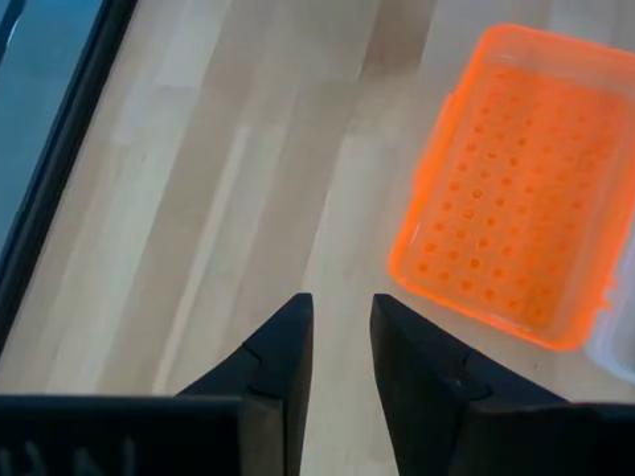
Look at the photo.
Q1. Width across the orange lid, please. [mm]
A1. roughly 151 millimeters

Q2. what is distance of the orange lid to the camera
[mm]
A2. roughly 318 millimeters

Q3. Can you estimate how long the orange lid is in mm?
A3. roughly 221 millimeters

